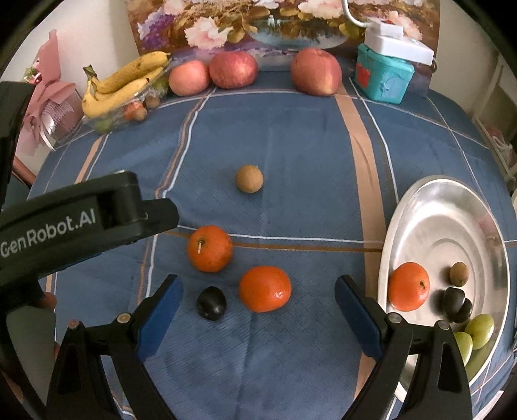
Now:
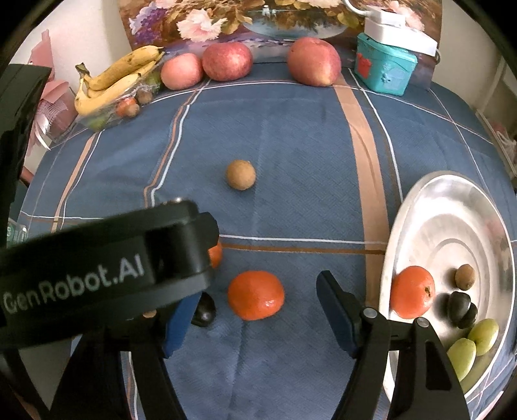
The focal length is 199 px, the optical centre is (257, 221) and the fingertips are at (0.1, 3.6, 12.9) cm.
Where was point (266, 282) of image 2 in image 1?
[272, 277]
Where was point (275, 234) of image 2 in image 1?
[281, 233]
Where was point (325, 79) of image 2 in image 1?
[327, 89]
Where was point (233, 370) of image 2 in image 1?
[242, 362]
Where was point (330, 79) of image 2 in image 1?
[331, 89]
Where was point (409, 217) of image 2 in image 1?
[403, 218]
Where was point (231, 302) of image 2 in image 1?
[240, 296]
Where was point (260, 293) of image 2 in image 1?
[267, 287]
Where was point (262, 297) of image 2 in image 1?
[269, 291]
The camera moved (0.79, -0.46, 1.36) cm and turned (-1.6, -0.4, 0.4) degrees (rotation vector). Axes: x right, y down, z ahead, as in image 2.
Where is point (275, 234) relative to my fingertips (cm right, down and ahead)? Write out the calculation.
Match in image 1: (281, 233)
Lens distortion: small
With the camera's turn undone = (281, 233) rotated by (1.6, 0.4, -0.4) degrees = (282, 227)
Shift in x = 282 - 275 = 7 px, too small to triangulate
Estimated depth ≈ 16.0 cm
Right of the camera = (x - centre x) * depth / focal length = (275 - 257) * 16.0 / 199 = 1.4 cm
Down from the camera = (y - centre y) * depth / focal length = (234 - 221) * 16.0 / 199 = 1.0 cm
From the fingertips = (right, down, depth) - fingertips = (1.4, 1.0, 16.0) - (0.1, 3.6, 12.9) = (1.3, -2.6, 3.1) cm
Is that point where the fingertips would close? no
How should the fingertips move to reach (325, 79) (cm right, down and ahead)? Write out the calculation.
Match in image 1: (327, 89)
Lens distortion: too large to triangulate
Estimated depth ≈ 20.8 cm
Right of the camera ≈ 9.2 cm
Down from the camera ≈ -19.3 cm
From the fingertips = (right, down, depth) - fingertips = (9.2, -19.3, 20.8) - (0.1, 3.6, 12.9) = (9.1, -22.9, 7.9) cm
Is that point where the fingertips would close? no
